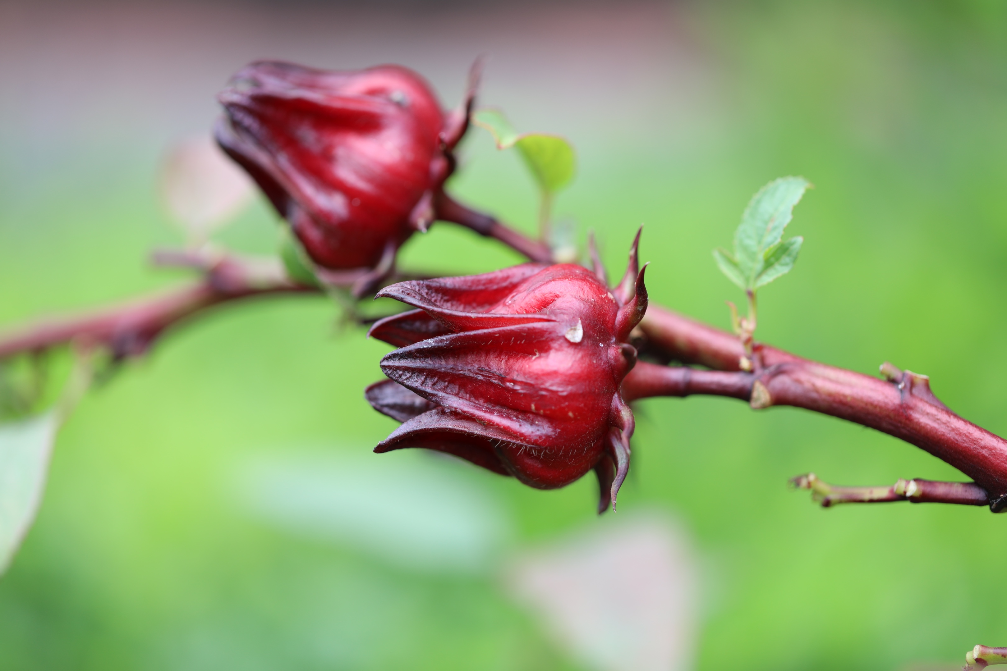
Input: In three-dimensional space, how far apart are the small green leaf sprout located at (761, 249) and the short stub on branch located at (895, 493) (cm)? Leave out the unit.
Output: 4.6
Input: Please compute the straight-line distance between the red roselle calyx located at (515, 371) and the green leaf located at (765, 223). I need it in cm. Leave out the unit.
Output: 5.2
Input: So how far away from us is the red roselle calyx located at (515, 371) in this picture (cm)? Leave out the unit.
Output: 19.2
Input: How far does the green leaf located at (765, 223) lie from the point of view of this shot (cm)? Leave out the unit.
Output: 21.0
Input: How do the spot at (772, 362) and the spot at (216, 288) compare, which is closer to the camera?
Output: spot at (772, 362)
Input: Can you tell if the short stub on branch located at (895, 493) is more than 10 centimetres away from the camera? (yes/no)
Output: yes
Input: Judging from the image, how far is the spot at (790, 387) from the spot at (542, 298) (cm)? Leave out the unit.
Output: 4.1
Input: Estimate the camera's range to the spot at (542, 298). I need it in cm. Leave out the unit.
Output: 19.5
